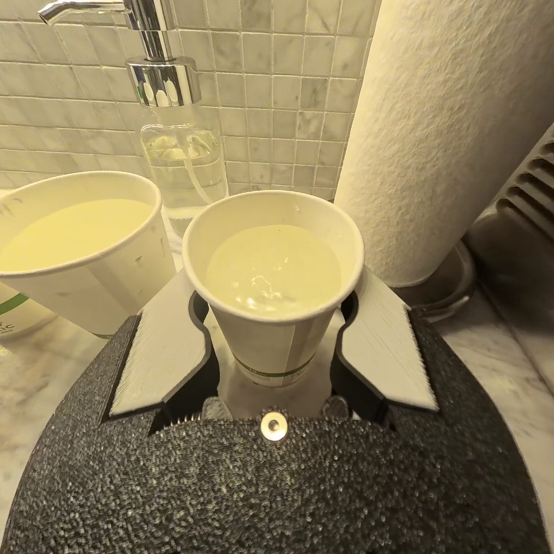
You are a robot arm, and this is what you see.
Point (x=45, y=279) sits 9.7 cm from the camera.
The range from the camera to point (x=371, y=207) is 17.3 cm.
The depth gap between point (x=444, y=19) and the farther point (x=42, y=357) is 7.8 cm.
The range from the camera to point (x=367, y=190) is 16.9 cm.
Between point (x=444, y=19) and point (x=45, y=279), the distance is 20.4 cm.
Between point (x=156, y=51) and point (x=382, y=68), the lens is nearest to point (x=382, y=68).
